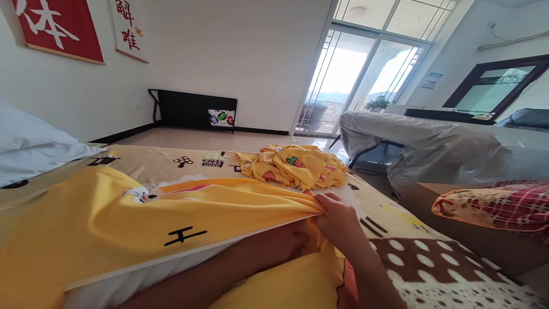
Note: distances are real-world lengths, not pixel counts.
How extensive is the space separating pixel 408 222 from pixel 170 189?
710 millimetres

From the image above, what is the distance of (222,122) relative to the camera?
222.9 centimetres

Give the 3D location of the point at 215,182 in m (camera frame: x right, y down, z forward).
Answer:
(-0.150, 0.093, 0.367)

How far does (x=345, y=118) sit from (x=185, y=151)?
1455mm

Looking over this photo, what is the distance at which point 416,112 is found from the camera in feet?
3.915

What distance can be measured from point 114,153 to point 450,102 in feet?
17.395

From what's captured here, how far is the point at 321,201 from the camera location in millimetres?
284

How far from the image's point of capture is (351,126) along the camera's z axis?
1.492m

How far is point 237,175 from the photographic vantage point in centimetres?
64.1

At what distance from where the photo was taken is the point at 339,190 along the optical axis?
0.649 meters

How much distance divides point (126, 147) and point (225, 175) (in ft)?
1.954

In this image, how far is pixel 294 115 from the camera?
257.2cm

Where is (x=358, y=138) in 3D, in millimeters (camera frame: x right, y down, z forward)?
(894, -239, 1713)

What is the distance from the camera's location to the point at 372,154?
6.948 feet

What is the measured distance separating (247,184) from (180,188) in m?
0.165

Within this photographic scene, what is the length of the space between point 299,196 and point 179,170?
54.8 cm

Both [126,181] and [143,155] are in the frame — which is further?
[143,155]

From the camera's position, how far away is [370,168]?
6.610 ft

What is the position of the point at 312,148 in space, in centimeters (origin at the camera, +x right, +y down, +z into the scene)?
(21.9, -5.0, 91.0)

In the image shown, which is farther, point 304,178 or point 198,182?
point 304,178

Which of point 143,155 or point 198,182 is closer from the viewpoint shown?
point 198,182
